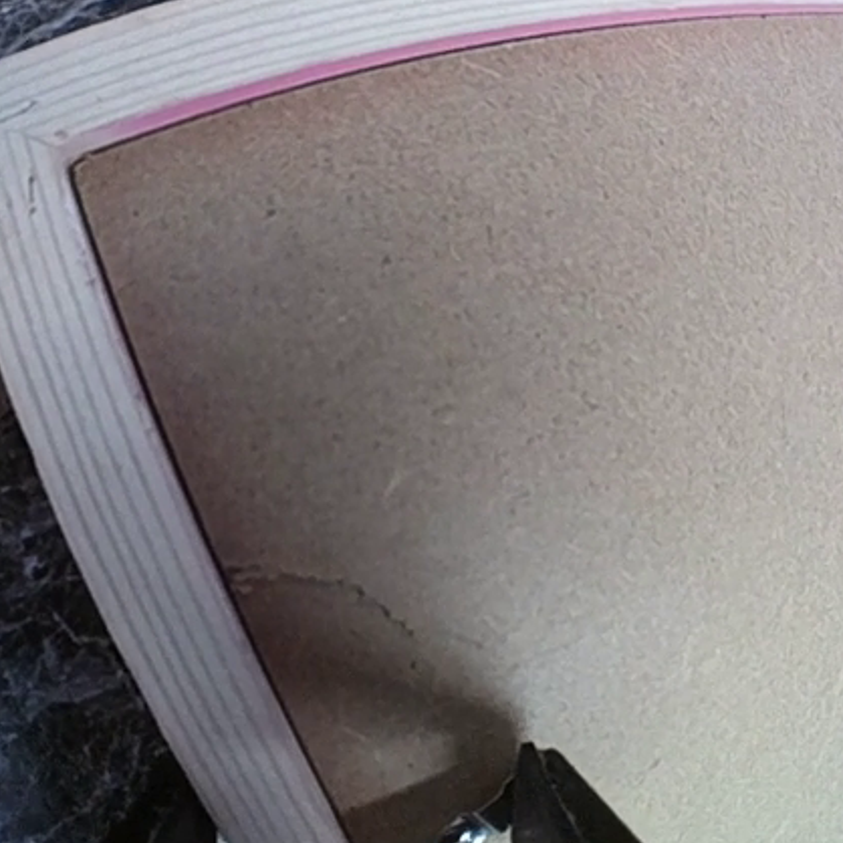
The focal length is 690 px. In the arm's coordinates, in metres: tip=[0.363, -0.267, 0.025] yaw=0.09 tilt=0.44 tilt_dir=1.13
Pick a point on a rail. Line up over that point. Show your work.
Rail: at (103, 460)
Spot straight below the gripper: (353, 766)
Error right in the picture ≈ -0.033 m
Error up in the picture ≈ 0.050 m
Picture right, in the arm's axes = (cos(yaw), sin(yaw)) = (cos(0.09), sin(0.09)) = (0.996, 0.090)
Picture up, in the arm's axes = (-sin(yaw), cos(yaw)) = (-0.090, 0.996)
Move = error right · picture right + error up · picture up = -0.033 · (0.996, 0.090) + 0.050 · (-0.090, 0.996) = (-0.037, 0.047) m
New position = tip + move = (0.363, -0.267) + (-0.037, 0.047) = (0.326, -0.220) m
Length of the move = √((-0.037)² + 0.047²) = 0.060 m
Lined up before moving (within 0.02 m)? 0.060 ≥ 0.02, so no
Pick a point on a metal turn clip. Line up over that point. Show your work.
Metal turn clip: at (460, 841)
Spot straight below the gripper: (353, 766)
Error right in the picture ≈ 0.019 m
Error up in the picture ≈ -0.019 m
Picture right, in the arm's axes = (cos(yaw), sin(yaw)) = (cos(0.09), sin(0.09)) = (0.996, 0.090)
Picture up, in the arm's axes = (-sin(yaw), cos(yaw)) = (-0.090, 0.996)
Move = error right · picture right + error up · picture up = 0.019 · (0.996, 0.090) + (-0.019) · (-0.090, 0.996) = (0.021, -0.017) m
New position = tip + move = (0.363, -0.267) + (0.021, -0.017) = (0.384, -0.284) m
Length of the move = √(0.021² + (-0.017)²) = 0.027 m
Lined up before moving (within 0.02 m)? 0.027 ≥ 0.02, so no
